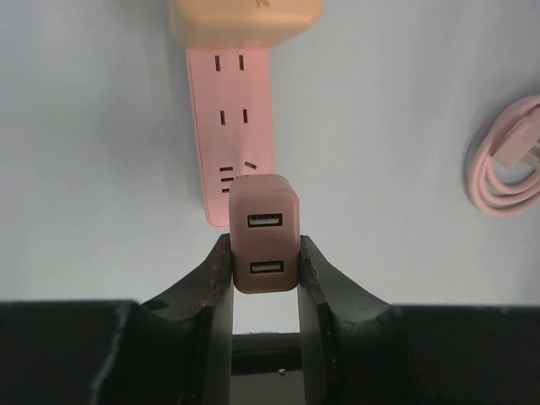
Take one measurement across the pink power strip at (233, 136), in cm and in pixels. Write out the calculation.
Physical size ≈ 4.4 cm
Edge pixels: (196, 139), (272, 133)
Apparent size = √((272 - 196)² + (139 - 133)²) = 76 px
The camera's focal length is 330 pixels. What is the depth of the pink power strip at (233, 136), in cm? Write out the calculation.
Depth = focal length · physical size / apparent size = 330 · 4.4 / 76 = 19.1 cm
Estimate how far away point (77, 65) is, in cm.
17.9
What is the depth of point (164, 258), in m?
0.23
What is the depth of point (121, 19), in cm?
17.8
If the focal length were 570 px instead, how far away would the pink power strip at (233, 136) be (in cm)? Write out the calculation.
Depth = focal length · physical size / apparent size = 570 · 4.4 / 76 = 33.0 cm
